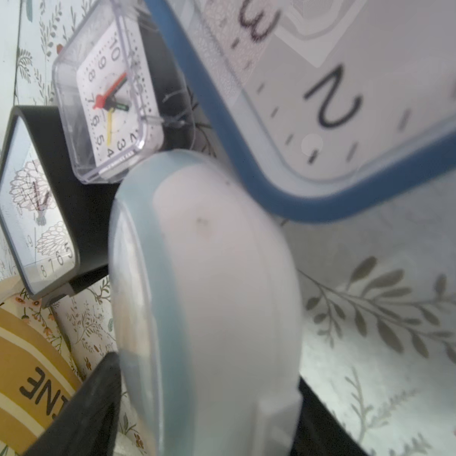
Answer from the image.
Would you say the black clock at [45, 238] is left or right of the gripper? -> left
Determine the displacement, expressed in the gripper frame, that brings the fingertips to the white alarm clock at [354, 95]. Give it in centimetres. Digits only. Count right and down and forward as positive. -> [+3.3, -8.6, -0.3]
